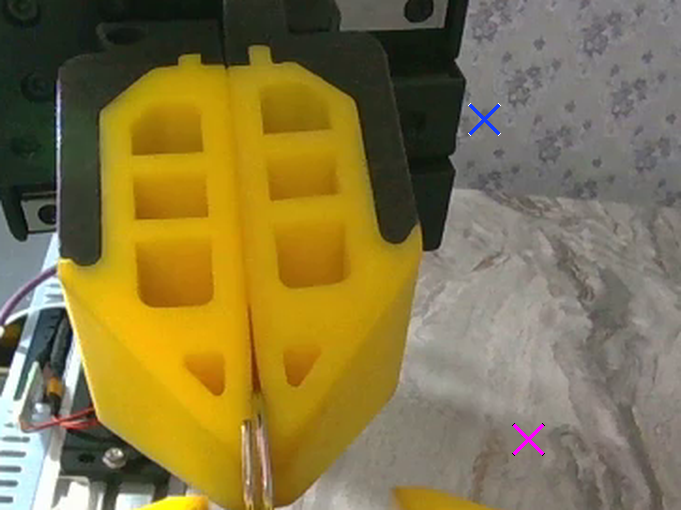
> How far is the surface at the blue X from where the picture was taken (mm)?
786
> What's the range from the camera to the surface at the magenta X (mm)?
538
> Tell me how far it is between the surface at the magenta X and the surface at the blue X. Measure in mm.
373
